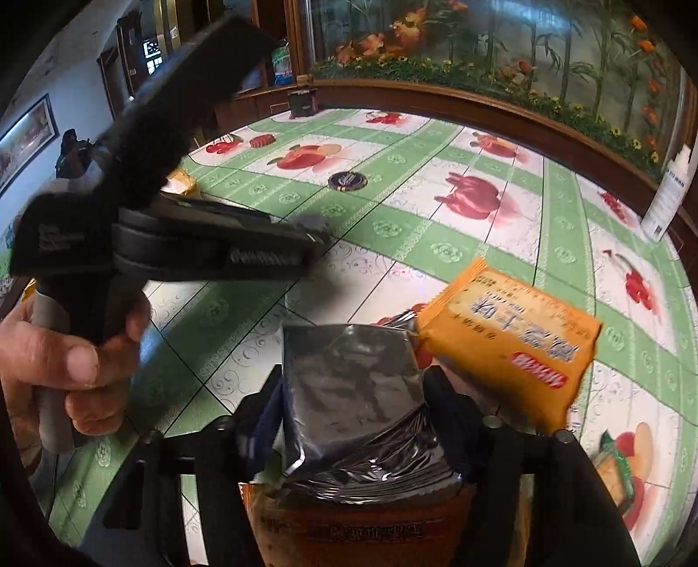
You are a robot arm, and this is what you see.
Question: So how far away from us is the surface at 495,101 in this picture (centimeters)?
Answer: Roughly 70.0 centimeters.

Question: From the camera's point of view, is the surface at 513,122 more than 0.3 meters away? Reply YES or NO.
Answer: YES.

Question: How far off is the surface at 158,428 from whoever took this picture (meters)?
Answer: The depth is 0.112 meters.

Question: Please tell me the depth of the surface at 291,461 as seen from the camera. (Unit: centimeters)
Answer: About 8.3 centimeters from the camera.

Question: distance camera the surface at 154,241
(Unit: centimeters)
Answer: Somewhere near 6.2 centimeters.

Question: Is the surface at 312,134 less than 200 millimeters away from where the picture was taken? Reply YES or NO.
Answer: NO.

